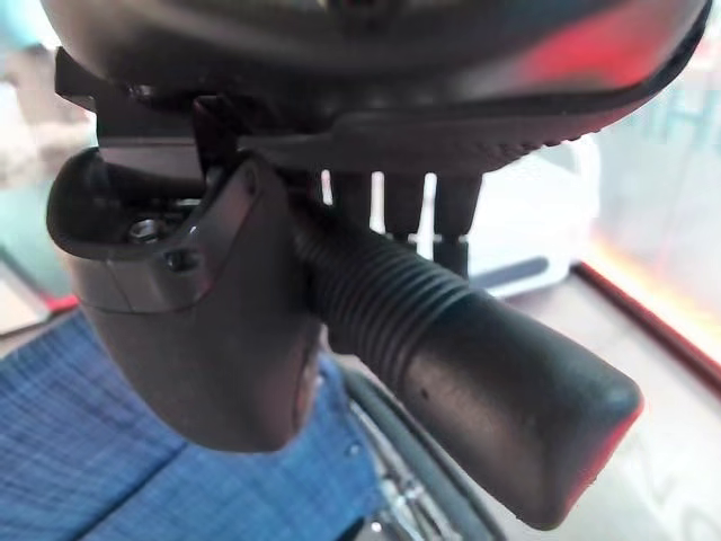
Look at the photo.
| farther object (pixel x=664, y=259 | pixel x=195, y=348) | pixel x=664, y=259 |
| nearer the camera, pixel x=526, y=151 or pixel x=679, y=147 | pixel x=526, y=151 |
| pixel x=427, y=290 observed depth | 7.3 centimetres |
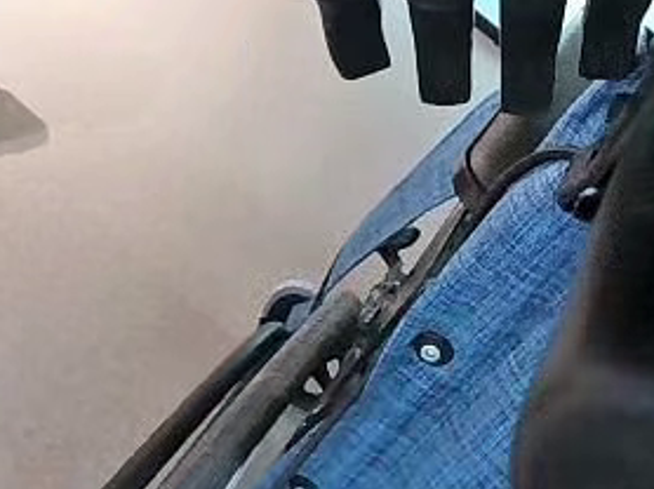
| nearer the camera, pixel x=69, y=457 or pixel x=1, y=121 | pixel x=69, y=457 |
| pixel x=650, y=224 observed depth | 6.3 centimetres |
